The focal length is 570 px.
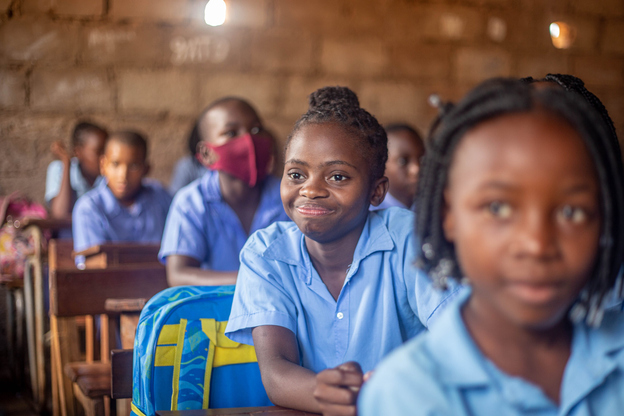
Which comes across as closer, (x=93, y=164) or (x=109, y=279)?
(x=109, y=279)

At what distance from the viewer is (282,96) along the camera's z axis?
475 centimetres

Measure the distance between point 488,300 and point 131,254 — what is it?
7.12ft

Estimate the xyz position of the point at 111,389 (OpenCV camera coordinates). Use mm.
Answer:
(-654, 591, 1842)

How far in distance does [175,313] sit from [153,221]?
2.21 metres

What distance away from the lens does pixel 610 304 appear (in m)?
1.16

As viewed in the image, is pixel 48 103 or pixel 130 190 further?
pixel 48 103

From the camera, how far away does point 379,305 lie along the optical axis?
142 centimetres

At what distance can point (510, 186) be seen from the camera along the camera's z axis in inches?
27.7

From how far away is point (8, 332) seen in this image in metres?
4.12

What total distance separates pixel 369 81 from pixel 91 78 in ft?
7.46

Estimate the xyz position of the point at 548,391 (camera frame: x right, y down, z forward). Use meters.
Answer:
(0.32, 0.25, 0.78)

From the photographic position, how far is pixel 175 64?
14.8 ft

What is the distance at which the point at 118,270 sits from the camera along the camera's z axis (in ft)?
7.25

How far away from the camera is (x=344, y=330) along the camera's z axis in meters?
1.40

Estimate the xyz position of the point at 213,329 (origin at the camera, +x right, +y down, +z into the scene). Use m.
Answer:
(-0.26, 0.32, 1.49)

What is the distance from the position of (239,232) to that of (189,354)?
3.72ft

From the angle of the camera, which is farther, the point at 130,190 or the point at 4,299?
the point at 4,299

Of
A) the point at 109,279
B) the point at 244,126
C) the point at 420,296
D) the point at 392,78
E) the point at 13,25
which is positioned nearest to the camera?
the point at 420,296

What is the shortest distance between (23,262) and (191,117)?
173cm

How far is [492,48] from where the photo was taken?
512 centimetres

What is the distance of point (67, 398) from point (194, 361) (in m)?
1.34

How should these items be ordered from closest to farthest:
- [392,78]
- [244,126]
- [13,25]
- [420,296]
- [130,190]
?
1. [420,296]
2. [244,126]
3. [130,190]
4. [13,25]
5. [392,78]
